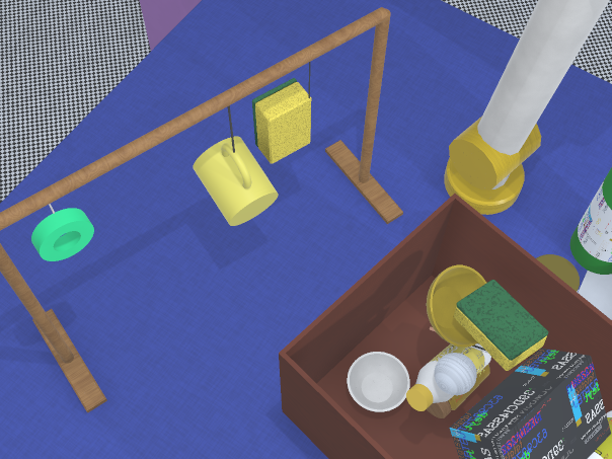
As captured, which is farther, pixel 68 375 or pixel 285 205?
pixel 285 205

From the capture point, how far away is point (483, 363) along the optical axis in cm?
107.6

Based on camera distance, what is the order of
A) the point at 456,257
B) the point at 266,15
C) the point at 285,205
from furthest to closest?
the point at 266,15
the point at 285,205
the point at 456,257

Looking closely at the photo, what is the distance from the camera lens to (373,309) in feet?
3.693

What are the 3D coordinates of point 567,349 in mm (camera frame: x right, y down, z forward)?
(331, 151, 1086)

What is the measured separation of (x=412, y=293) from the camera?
1.233 meters

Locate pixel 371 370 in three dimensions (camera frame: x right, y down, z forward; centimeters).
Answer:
(8.9, 19.2, 117.1)

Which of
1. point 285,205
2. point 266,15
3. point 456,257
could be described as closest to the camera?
point 456,257

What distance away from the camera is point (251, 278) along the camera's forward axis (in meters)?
1.247

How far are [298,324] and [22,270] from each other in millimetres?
411

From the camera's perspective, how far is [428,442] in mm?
1130

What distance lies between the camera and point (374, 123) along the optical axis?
1.178 m

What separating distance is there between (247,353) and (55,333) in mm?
262

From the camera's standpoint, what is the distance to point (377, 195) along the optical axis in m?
1.302

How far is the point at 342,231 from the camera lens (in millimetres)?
1285

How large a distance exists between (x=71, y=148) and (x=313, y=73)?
41.1 cm

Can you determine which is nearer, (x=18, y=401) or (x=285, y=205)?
(x=18, y=401)

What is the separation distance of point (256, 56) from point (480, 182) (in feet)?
1.490

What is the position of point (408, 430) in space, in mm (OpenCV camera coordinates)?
(136, 266, 1137)

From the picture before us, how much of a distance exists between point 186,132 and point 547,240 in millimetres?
583

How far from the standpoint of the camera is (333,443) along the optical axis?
1041 millimetres

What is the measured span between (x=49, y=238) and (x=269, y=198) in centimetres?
29.2
